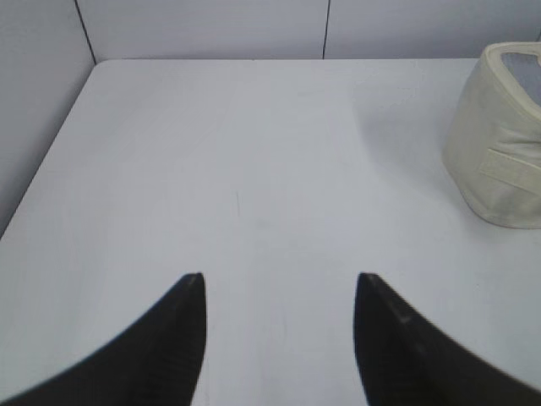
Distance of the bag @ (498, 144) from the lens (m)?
The distance between the camera and the bag @ (498, 144) comes out to 0.396 metres.
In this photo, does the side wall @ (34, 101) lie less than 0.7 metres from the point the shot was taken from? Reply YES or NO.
YES.
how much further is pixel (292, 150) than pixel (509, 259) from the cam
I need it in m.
How much farther pixel (292, 150) is than pixel (509, 259) from the camera: 0.110 metres.
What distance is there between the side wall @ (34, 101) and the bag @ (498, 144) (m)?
The segment joining the side wall @ (34, 101) and the bag @ (498, 144) has a length of 0.524 metres.
